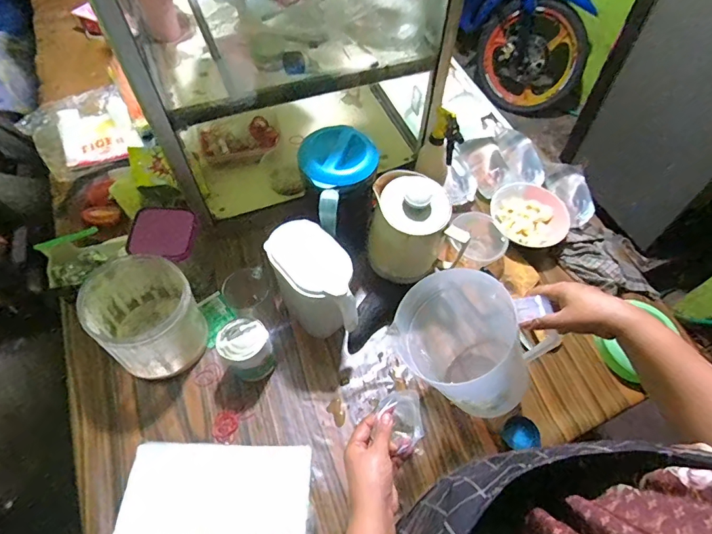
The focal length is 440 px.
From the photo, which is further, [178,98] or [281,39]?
[178,98]

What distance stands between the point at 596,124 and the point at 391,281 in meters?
1.141

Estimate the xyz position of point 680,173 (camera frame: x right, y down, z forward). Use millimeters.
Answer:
(1004, -288, 1284)

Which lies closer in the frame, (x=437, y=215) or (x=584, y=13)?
(x=437, y=215)

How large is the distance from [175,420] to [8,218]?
119.7cm

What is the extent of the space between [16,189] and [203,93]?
2.961ft

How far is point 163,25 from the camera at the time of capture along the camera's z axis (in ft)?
3.573

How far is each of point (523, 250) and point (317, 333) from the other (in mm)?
451

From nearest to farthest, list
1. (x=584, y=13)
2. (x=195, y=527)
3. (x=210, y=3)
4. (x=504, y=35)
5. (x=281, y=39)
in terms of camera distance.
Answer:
(x=195, y=527) → (x=281, y=39) → (x=210, y=3) → (x=584, y=13) → (x=504, y=35)

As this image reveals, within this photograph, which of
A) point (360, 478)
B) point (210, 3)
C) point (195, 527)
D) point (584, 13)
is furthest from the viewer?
point (584, 13)

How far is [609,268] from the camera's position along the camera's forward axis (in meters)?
0.828

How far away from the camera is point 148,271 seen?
2.356ft

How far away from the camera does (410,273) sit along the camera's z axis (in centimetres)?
81.4

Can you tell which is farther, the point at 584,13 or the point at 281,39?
the point at 584,13

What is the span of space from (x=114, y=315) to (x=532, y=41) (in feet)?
6.699

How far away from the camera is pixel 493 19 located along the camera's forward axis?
6.691 ft

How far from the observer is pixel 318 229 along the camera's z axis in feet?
2.269

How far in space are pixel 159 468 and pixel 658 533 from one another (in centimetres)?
65.2

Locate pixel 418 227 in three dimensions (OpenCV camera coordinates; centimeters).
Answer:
(10.1, -6.2, 68.5)

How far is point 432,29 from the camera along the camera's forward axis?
28.75 inches

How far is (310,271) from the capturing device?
25.67 inches

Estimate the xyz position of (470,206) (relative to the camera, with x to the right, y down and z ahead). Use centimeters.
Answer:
(25.6, -13.2, 95.1)

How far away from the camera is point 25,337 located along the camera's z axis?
5.404 ft
